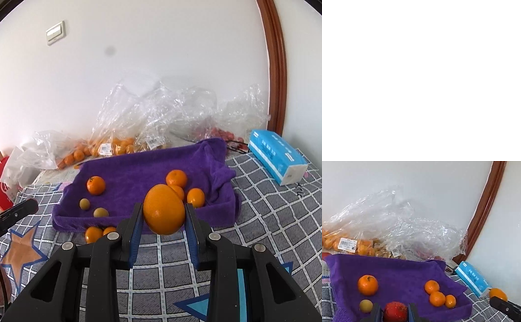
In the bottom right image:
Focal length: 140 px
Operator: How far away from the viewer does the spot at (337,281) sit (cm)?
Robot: Around 20.3 cm
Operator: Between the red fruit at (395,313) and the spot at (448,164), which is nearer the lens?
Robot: The red fruit at (395,313)
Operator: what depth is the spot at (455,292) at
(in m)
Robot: Around 0.385 m
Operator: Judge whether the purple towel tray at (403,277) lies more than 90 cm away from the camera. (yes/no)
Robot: No
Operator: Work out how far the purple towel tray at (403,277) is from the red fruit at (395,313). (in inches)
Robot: Around 11.3 in
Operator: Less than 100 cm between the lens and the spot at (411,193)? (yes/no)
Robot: Yes
